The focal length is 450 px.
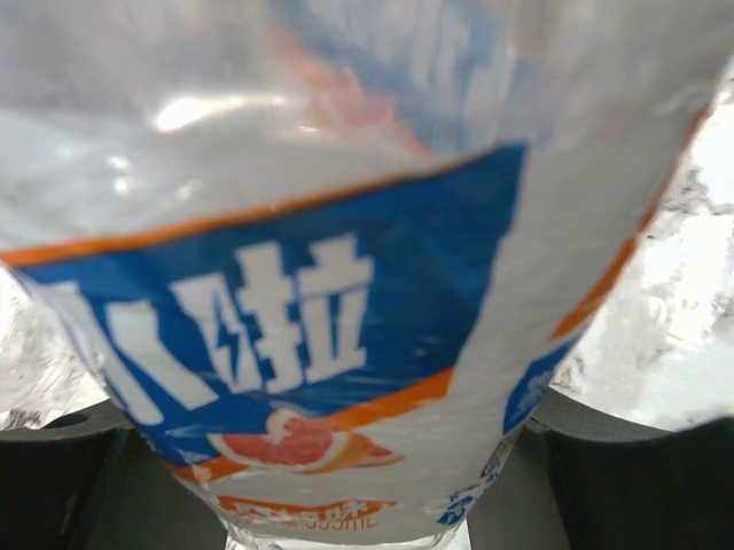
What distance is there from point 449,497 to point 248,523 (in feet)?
0.122

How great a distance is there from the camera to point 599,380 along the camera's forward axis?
7.81 inches

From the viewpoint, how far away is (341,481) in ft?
0.223

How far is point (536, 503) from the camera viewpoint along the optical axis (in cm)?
7.4

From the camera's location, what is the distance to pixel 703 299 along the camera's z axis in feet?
0.629

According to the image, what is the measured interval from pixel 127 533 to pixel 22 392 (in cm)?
31.4

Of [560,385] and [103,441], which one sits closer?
[103,441]

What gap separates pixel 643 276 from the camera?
201 millimetres

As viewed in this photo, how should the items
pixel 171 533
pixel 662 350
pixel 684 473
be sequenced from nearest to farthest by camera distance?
pixel 684 473
pixel 171 533
pixel 662 350

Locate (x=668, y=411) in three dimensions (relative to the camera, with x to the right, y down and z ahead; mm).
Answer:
(126, 56, 188)

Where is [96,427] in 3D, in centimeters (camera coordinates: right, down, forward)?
(-4.2, 2.3, 6.8)

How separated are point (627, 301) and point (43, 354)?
36.6 centimetres

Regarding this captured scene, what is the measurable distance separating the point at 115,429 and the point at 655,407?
0.203 m

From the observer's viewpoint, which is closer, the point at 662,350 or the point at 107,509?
the point at 107,509

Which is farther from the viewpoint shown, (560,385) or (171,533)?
(560,385)

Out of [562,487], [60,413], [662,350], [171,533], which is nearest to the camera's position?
[562,487]

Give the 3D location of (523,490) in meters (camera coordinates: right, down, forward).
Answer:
(0.027, 0.037, 0.078)

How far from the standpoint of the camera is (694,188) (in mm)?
201

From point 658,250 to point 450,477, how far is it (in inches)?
7.10

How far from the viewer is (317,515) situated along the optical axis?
0.249ft

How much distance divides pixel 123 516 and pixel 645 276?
0.696 ft

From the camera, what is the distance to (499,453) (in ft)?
0.238

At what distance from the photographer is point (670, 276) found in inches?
7.76
